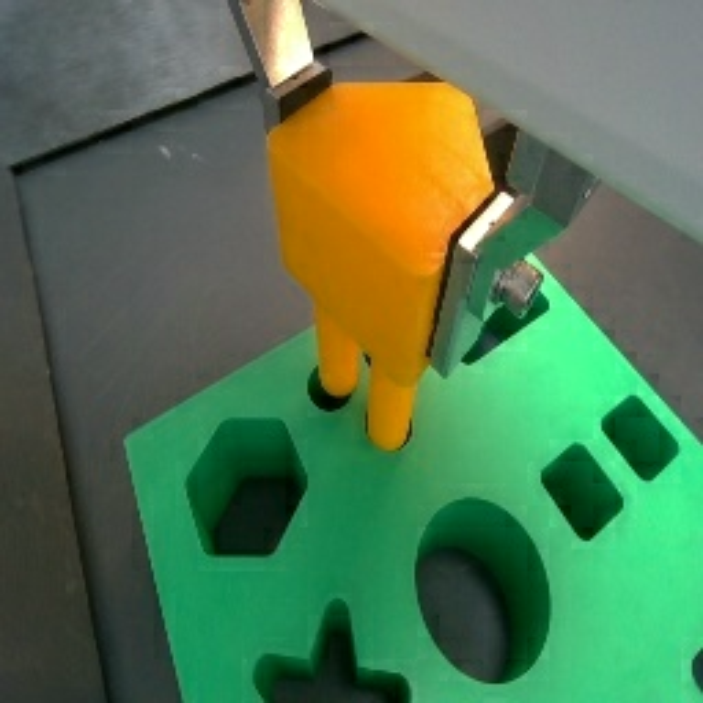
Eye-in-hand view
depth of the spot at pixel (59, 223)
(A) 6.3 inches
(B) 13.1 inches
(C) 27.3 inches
B
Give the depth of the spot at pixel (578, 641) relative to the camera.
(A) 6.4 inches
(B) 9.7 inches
A
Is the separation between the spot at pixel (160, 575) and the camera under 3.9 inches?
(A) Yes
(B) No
B
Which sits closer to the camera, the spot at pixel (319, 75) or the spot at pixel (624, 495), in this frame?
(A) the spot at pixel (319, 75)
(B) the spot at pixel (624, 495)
A
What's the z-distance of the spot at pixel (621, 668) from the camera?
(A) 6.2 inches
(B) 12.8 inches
A
